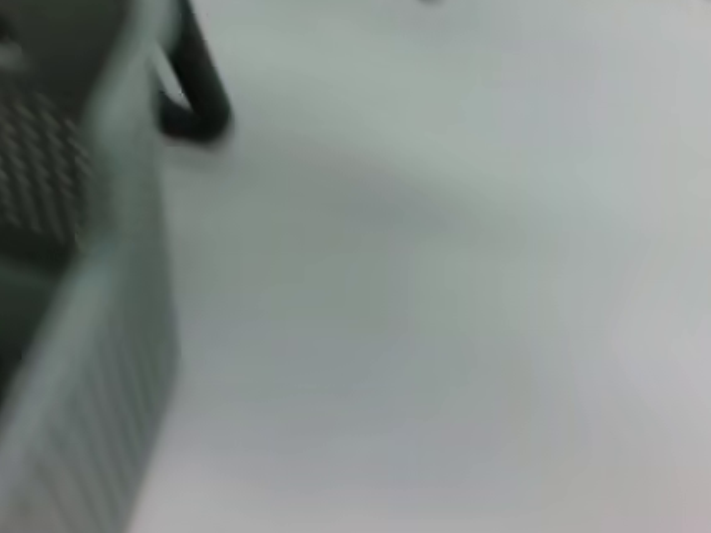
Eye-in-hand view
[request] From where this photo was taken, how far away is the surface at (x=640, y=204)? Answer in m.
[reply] 0.474 m
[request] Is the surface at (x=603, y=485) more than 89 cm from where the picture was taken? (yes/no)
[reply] No
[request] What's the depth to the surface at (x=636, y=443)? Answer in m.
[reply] 0.405 m
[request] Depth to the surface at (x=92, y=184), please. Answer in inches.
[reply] 9.8 in
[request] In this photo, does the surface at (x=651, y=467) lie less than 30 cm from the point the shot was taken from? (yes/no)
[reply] No
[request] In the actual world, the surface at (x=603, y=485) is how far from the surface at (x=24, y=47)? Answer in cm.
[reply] 26.3 cm
